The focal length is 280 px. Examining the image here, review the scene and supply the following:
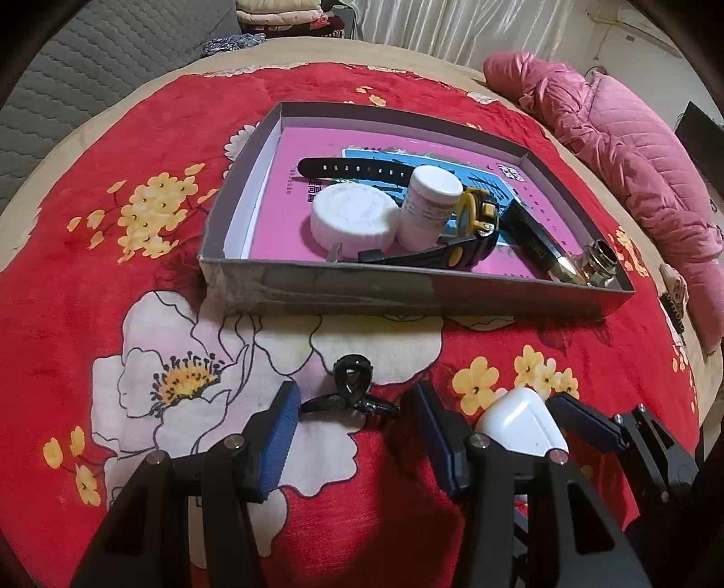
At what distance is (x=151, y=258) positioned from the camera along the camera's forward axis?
136mm

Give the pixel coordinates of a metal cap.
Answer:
(600, 265)

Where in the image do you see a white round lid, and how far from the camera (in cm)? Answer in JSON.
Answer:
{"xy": [353, 220], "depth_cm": 13.8}

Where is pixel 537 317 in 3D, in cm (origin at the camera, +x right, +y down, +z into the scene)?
(11.8, 0.1, 15.6)

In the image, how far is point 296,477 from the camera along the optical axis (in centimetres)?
9.5

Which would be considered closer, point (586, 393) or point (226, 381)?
point (226, 381)

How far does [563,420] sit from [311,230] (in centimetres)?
18.4

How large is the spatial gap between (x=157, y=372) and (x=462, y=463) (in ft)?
0.40

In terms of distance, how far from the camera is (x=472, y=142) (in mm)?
258

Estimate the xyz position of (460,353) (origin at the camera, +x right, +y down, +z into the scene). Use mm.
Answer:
(52, 19, 135)

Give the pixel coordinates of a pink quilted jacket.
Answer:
[634,149]

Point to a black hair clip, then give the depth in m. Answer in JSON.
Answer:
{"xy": [351, 389], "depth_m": 0.109}

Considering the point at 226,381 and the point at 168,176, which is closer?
the point at 226,381

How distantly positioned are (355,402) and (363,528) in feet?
0.18

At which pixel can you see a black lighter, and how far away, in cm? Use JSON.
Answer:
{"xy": [534, 240], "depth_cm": 16.5}

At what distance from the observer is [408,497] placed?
9.7cm

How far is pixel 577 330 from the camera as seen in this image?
0.16 m

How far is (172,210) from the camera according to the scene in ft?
0.51

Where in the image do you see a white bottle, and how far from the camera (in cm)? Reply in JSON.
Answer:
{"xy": [430, 204], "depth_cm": 12.5}

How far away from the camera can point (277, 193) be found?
16.8cm

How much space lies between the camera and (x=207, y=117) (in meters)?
0.23

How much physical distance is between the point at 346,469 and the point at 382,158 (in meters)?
0.23

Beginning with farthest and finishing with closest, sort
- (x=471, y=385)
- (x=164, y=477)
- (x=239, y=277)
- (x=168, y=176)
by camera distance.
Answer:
(x=168, y=176)
(x=471, y=385)
(x=239, y=277)
(x=164, y=477)
